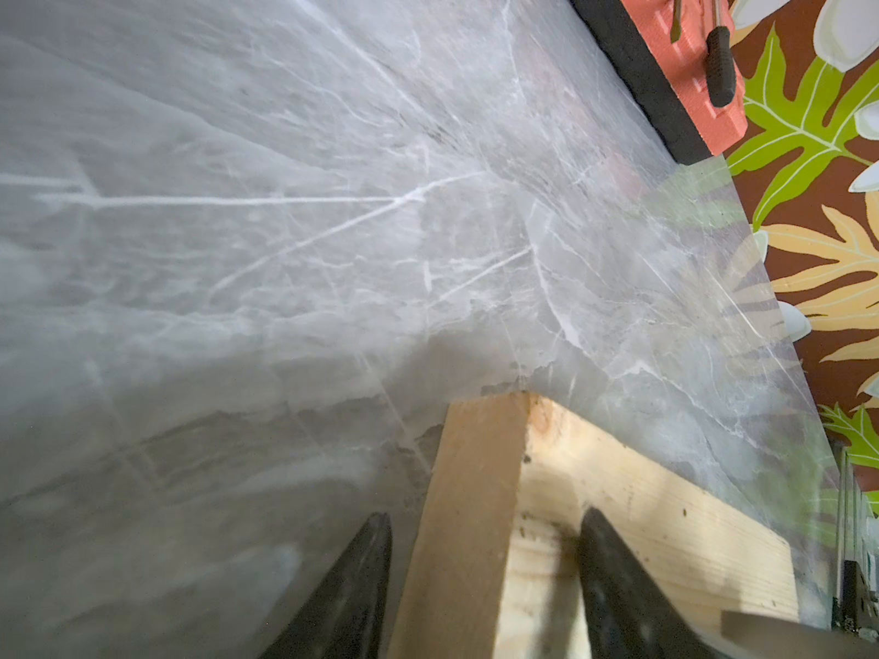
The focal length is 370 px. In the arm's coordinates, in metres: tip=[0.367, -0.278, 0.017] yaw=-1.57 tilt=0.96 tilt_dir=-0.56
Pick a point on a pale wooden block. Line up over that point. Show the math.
Pale wooden block: pixel (528, 463)
Spot straight below the gripper: (480, 534)
Error right in the image: about 0.004 m
Error up in the image: about 0.017 m
Image right, in the arm's axes = (cos(yaw), sin(yaw)) = (cos(-1.57), sin(-1.57)) = (0.001, -1.000)
Image up, in the arm's axes = (-sin(yaw), cos(yaw)) = (1.000, 0.001)
Move = error right * image right + error up * image up = 0.004 * (0.001, -1.000) + 0.017 * (1.000, 0.001) = (0.017, -0.004) m
New position = tip + move = (0.367, -0.278) + (0.017, -0.004) = (0.384, -0.282) m
Length of the move = sqrt(0.017^2 + (-0.004)^2) = 0.017 m
Lined up before the move (within 0.02 m)? 0.017 < 0.02, so yes
